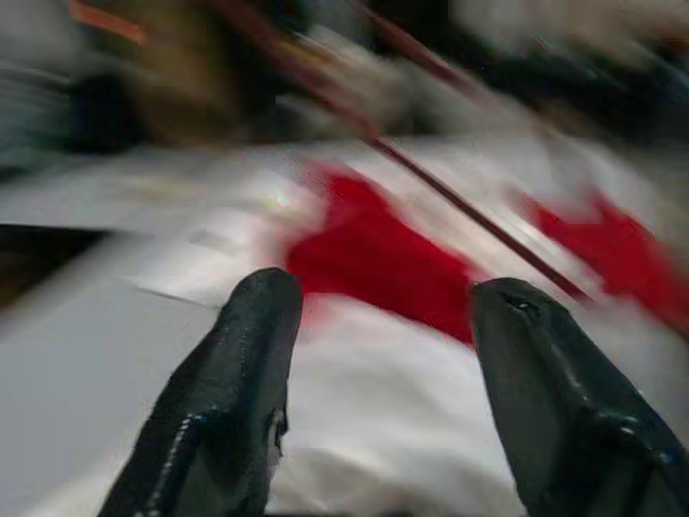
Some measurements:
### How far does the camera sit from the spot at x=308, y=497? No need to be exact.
9 in

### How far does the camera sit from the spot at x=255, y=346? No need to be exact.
3 in

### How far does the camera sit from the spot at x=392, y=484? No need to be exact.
8 in

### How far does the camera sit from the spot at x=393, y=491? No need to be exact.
8 in

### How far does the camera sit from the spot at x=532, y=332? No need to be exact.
3 in

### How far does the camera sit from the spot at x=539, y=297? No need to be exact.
3 in

